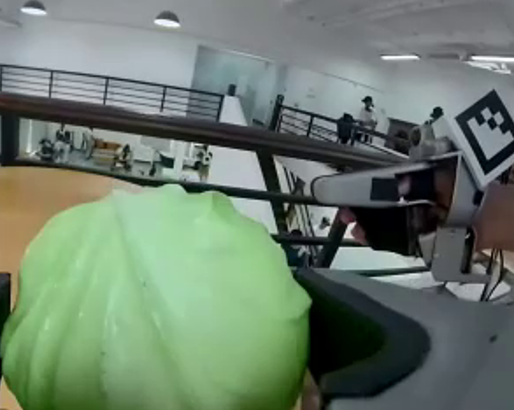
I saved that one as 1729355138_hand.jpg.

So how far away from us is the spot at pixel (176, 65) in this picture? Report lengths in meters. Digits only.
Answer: 5.50
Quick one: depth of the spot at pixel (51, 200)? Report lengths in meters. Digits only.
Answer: 0.54
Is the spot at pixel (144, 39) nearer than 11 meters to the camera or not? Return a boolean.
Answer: true
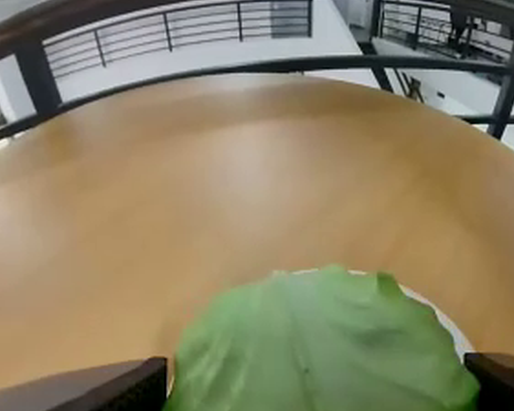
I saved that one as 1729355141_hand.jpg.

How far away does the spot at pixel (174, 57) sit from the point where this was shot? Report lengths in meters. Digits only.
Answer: 5.51
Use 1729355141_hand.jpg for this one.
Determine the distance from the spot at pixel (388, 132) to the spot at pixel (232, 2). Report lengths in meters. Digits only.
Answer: 6.12
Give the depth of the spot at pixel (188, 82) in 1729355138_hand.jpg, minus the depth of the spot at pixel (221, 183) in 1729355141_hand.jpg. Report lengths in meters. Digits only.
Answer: 5.56
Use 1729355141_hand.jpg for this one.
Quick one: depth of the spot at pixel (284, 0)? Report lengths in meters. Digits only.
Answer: 4.97
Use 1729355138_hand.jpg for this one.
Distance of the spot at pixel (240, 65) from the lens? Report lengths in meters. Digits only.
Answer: 6.16
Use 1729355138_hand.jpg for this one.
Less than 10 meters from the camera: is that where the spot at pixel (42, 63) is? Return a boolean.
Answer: true
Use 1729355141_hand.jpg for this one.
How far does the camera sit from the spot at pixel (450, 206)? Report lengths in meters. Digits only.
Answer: 0.19
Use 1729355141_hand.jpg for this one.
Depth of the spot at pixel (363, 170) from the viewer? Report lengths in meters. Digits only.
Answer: 0.24
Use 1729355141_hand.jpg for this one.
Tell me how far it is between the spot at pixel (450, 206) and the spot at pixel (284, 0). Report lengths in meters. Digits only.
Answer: 6.34
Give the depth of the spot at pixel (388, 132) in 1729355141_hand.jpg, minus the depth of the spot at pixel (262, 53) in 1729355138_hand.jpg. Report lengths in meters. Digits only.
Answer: -5.82
